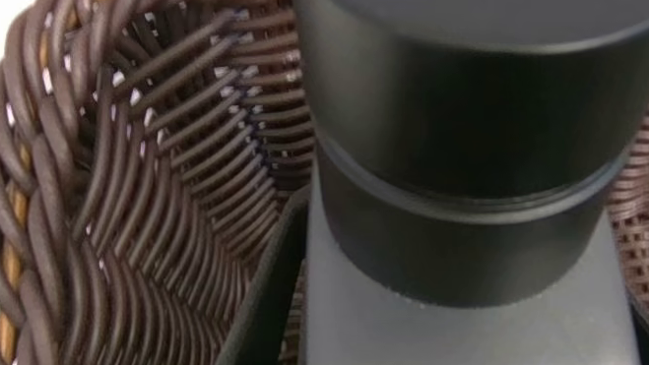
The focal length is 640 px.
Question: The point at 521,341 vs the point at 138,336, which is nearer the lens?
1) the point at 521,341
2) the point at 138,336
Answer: 1

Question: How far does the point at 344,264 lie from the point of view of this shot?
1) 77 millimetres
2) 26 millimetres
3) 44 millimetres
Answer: 1

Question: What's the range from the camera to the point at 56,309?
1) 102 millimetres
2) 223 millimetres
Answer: 1

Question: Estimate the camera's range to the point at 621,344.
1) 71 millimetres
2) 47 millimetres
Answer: 1

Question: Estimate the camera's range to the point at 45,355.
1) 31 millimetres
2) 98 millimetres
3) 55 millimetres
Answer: 2

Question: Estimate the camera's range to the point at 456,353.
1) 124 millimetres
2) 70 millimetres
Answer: 2

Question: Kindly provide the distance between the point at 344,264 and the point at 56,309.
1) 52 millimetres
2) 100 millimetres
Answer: 1

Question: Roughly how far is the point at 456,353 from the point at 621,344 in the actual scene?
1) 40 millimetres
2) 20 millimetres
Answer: 2

